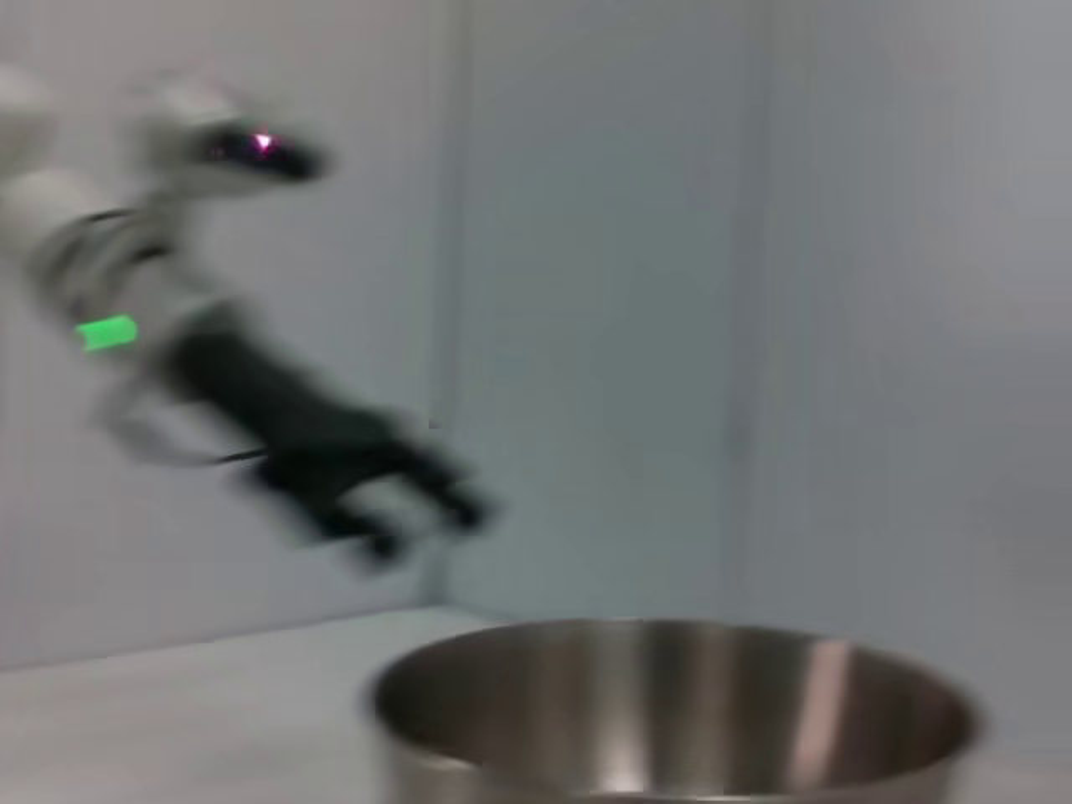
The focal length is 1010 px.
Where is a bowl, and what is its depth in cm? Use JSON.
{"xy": [670, 706], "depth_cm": 45.5}
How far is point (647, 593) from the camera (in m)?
0.78
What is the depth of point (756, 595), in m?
0.70
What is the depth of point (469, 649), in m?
0.43
